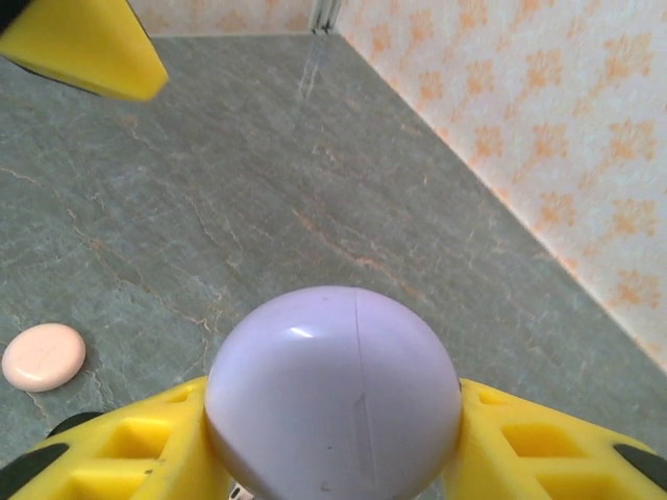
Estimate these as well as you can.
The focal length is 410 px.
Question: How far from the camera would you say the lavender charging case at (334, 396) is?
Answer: 66 mm.

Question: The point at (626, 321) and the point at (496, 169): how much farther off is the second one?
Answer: 90 mm.

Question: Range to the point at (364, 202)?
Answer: 512 mm.

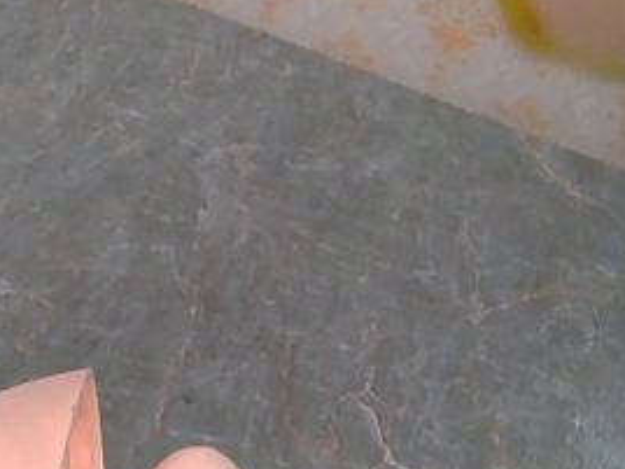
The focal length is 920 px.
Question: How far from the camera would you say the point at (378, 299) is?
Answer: 473 mm.

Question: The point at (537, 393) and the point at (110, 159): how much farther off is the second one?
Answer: 75 mm.

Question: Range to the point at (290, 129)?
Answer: 590 mm.

